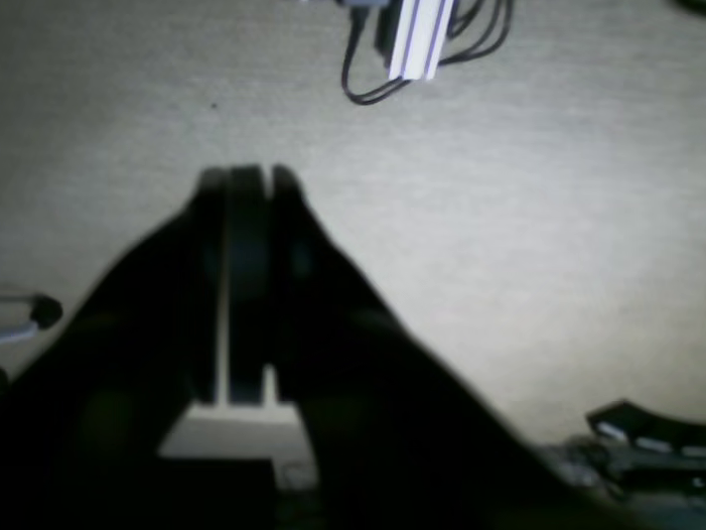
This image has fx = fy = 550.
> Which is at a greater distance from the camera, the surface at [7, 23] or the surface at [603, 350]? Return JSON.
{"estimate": "surface at [603, 350]"}
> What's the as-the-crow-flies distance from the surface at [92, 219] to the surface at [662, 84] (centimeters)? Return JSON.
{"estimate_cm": 93.6}
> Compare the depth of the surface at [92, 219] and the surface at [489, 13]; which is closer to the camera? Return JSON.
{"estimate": "surface at [489, 13]"}
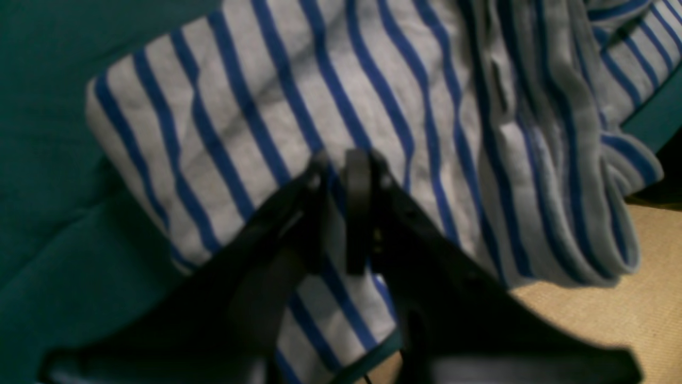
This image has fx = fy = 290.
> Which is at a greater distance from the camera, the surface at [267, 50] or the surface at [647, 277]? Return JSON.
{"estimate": "surface at [647, 277]"}
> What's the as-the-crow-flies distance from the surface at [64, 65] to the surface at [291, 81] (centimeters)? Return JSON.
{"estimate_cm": 13.3}
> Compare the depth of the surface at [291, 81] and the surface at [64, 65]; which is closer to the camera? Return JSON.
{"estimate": "surface at [291, 81]"}
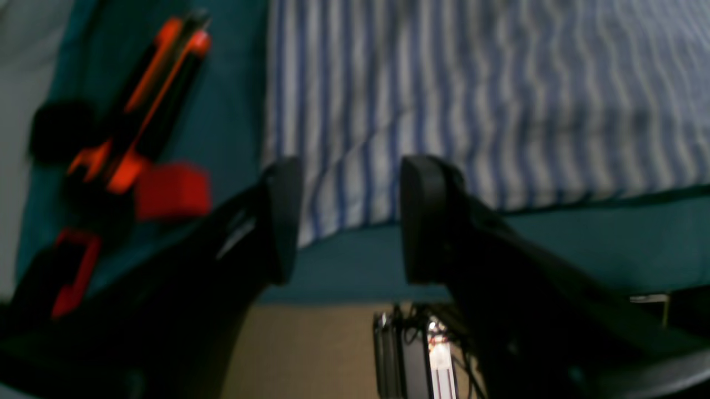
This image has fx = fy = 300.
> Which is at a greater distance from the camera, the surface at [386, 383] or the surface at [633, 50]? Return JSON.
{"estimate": "surface at [386, 383]"}
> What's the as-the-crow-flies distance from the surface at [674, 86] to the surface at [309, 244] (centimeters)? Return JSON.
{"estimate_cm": 27.7}
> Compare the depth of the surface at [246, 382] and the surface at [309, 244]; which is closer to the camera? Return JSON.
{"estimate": "surface at [309, 244]"}
